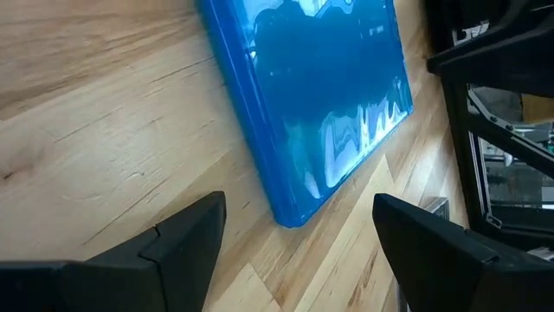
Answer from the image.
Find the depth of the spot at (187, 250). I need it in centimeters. 7.1
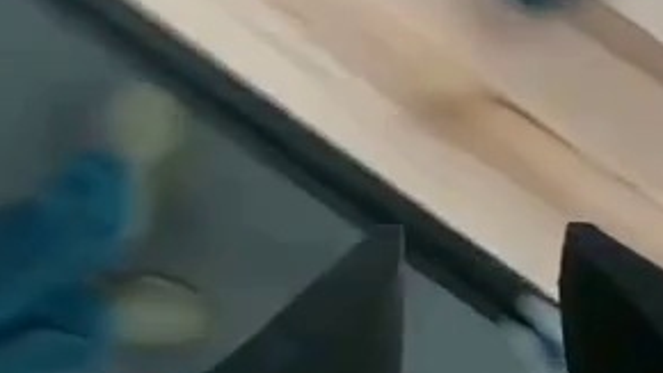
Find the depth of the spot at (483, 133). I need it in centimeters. 25.4
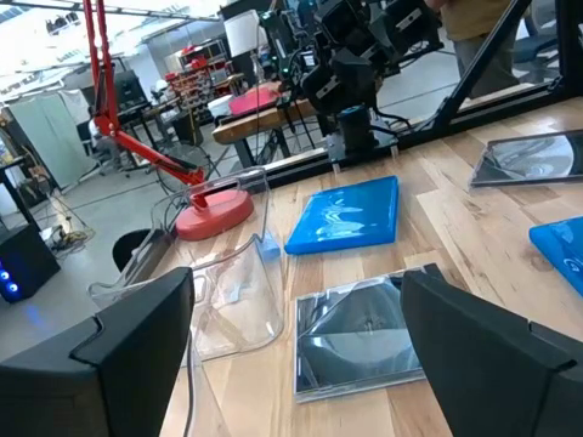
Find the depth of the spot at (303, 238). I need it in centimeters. 50.7
